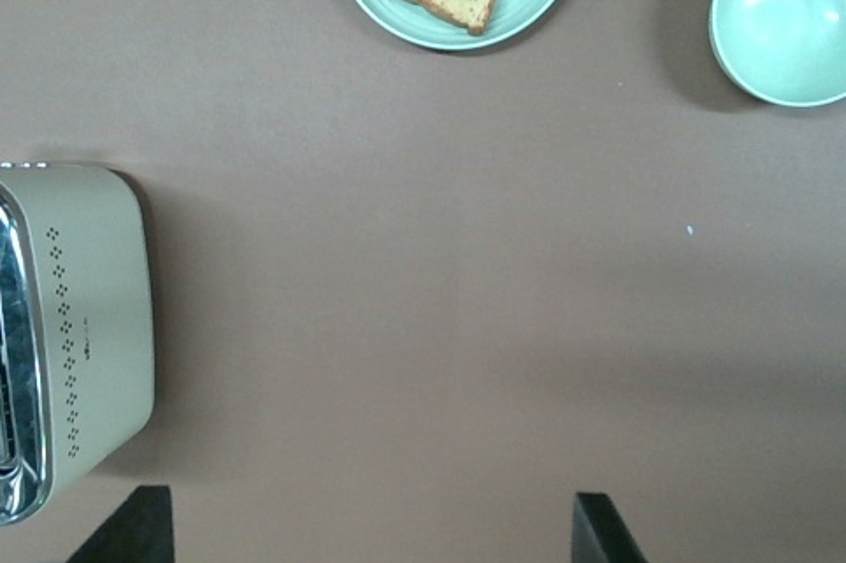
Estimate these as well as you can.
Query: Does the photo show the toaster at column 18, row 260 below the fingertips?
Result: No.
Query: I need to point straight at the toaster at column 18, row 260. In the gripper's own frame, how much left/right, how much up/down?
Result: The in-plane displacement from the gripper axis to the toaster at column 18, row 260 amounts to 0.252 metres to the left and 0.045 metres up.
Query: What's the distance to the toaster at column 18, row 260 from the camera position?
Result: The range from the camera to the toaster at column 18, row 260 is 0.444 metres.
